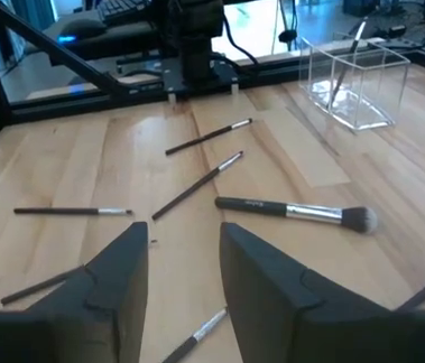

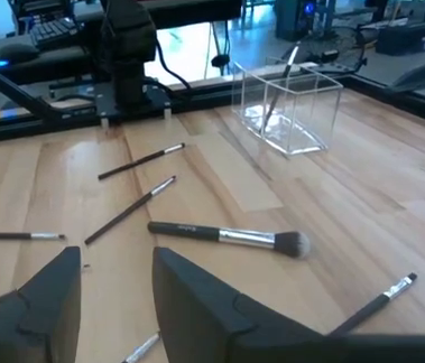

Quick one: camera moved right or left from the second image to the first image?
left

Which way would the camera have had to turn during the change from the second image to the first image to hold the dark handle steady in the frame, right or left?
right

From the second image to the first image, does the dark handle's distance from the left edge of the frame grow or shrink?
grow

